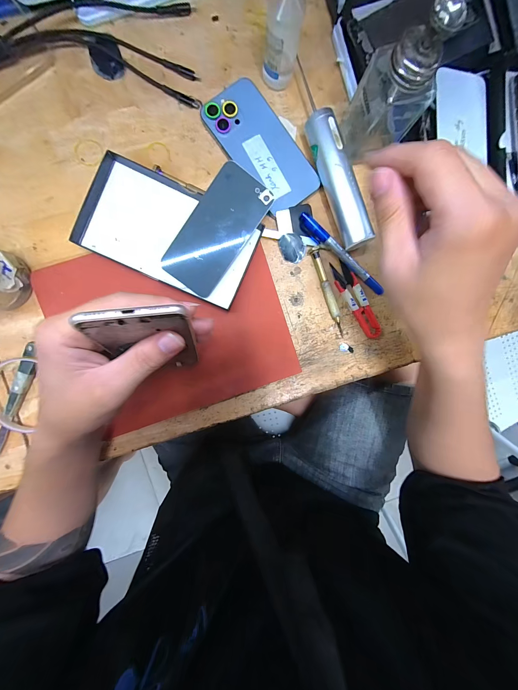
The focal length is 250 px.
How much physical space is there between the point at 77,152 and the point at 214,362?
273mm

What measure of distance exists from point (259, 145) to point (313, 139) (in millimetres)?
59

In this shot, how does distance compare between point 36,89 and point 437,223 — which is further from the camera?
point 36,89

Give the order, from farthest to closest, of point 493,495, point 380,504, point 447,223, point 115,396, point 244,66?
1. point 380,504
2. point 244,66
3. point 493,495
4. point 115,396
5. point 447,223

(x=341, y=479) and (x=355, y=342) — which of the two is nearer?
(x=355, y=342)

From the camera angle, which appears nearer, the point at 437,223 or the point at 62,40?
the point at 437,223

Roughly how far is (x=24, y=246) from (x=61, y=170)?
0.092 metres

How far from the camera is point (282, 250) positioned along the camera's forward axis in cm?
29.3

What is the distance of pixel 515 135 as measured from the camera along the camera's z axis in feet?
0.940

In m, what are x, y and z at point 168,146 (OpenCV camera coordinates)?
(-0.101, -0.221, 0.281)

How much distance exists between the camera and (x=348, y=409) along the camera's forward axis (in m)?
0.416

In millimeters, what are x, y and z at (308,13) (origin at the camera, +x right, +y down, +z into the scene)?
(57, -383, 290)

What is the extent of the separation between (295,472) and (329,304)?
31.2 centimetres

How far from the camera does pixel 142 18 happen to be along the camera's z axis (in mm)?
273

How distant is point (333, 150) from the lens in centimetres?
26.7

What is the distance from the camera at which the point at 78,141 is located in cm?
27.3

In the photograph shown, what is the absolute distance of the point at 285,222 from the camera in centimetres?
29.0

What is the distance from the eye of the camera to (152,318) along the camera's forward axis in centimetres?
15.2

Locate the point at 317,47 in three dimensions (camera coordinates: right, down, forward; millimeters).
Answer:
(68, -347, 293)

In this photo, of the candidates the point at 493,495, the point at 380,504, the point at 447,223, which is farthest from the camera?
the point at 380,504

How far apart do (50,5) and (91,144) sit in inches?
4.94

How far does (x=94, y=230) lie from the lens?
27.1cm

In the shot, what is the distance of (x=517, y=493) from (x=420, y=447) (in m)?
1.313
